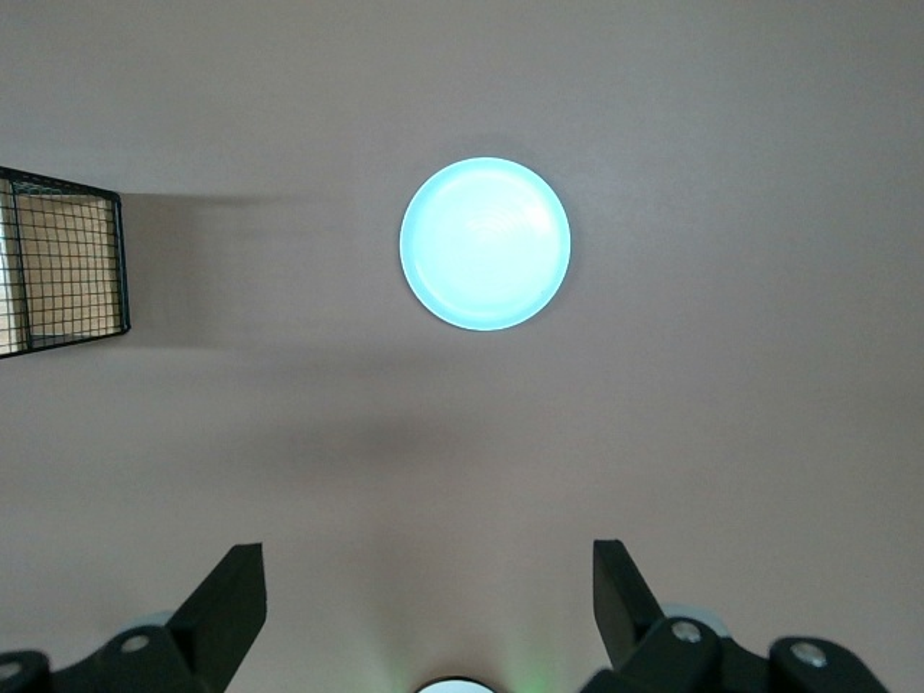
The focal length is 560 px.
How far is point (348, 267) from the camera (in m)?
0.63
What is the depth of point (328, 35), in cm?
58.8
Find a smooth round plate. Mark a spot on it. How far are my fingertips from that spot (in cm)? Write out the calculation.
Where the fingertips would meet: pixel (428, 552), depth ~ 16.4 cm
Smooth round plate: pixel (485, 237), depth ~ 61.5 cm
Forward = object depth - fingertip depth = 61.5 - 16.4 = 45.1 cm
Right of the fingertips ~ 3.3 cm
Down from the fingertips ~ -18.2 cm
Total distance = sqrt(forward**2 + right**2 + down**2) = sqrt(45.1**2 + 3.3**2 + (-18.2)**2) = 48.7 cm
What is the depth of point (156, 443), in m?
0.67
